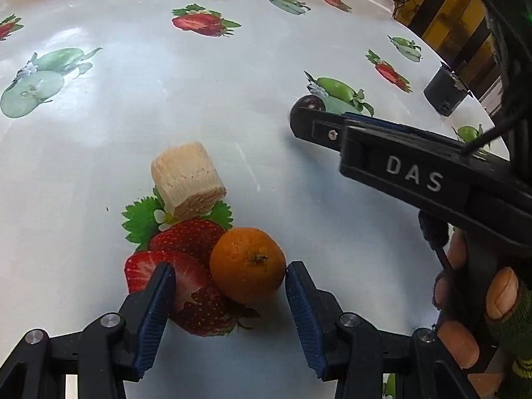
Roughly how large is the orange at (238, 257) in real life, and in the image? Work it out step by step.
Physical span ≈ 3.4 cm
Edge pixels: (219, 238), (274, 292)
Span in pixels = √((274 - 219)² + (292 - 238)²) = 77 px
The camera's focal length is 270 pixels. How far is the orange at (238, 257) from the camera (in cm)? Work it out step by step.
Depth = focal length · physical span / span in pixels = 270 · 3.4 / 77 = 11.9 cm
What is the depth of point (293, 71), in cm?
23.4
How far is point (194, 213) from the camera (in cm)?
13.7
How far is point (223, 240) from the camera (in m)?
0.118
